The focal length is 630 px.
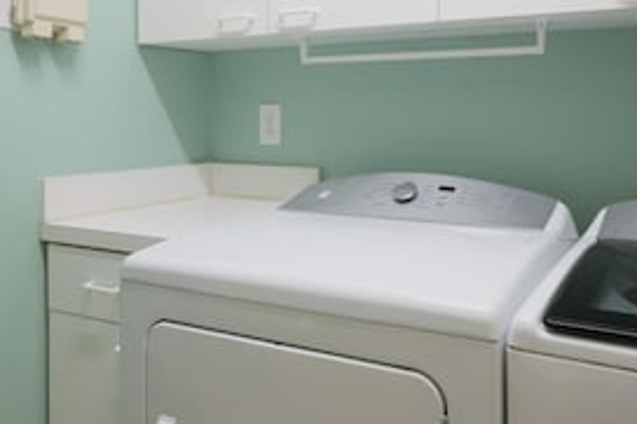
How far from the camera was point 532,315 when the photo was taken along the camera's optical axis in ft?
3.03

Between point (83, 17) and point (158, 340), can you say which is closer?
point (158, 340)

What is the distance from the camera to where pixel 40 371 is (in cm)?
177

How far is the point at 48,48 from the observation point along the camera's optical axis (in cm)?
168

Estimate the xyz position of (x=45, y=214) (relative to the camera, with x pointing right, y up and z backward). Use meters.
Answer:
(-0.73, 0.00, -1.72)

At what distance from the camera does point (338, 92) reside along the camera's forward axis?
197 centimetres

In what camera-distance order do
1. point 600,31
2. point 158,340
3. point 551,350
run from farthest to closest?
1. point 600,31
2. point 158,340
3. point 551,350

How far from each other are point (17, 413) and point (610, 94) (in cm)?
174

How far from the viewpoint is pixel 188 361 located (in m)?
1.16

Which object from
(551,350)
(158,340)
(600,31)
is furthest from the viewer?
(600,31)

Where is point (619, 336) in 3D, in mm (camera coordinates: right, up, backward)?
(393, -157, -832)

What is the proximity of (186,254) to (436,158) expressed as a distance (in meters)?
0.89

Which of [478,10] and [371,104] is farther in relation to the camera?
[371,104]

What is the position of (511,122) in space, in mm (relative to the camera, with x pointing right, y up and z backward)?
(538, 254, -1711)

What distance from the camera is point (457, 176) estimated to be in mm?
1676

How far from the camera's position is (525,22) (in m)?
1.44

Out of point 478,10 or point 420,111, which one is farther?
point 420,111

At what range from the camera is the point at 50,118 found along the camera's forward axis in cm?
172

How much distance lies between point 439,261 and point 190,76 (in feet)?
4.45

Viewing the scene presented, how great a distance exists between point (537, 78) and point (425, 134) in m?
0.36

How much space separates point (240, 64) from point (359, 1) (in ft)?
2.52

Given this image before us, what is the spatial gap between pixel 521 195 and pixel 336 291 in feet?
2.25

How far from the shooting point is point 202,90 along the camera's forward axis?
88.2 inches
